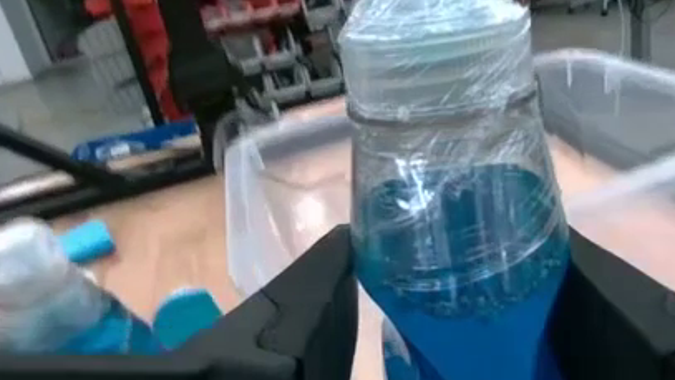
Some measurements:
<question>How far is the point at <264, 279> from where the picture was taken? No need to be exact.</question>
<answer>20 centimeters.</answer>
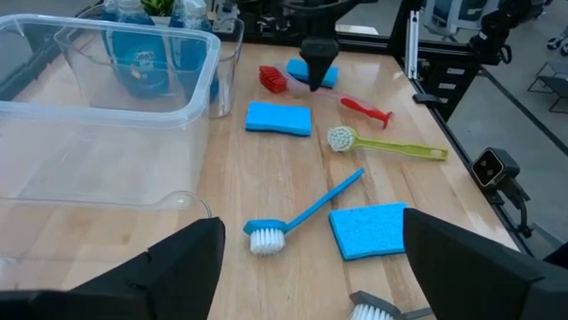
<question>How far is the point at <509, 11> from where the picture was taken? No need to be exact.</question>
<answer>72 centimeters.</answer>
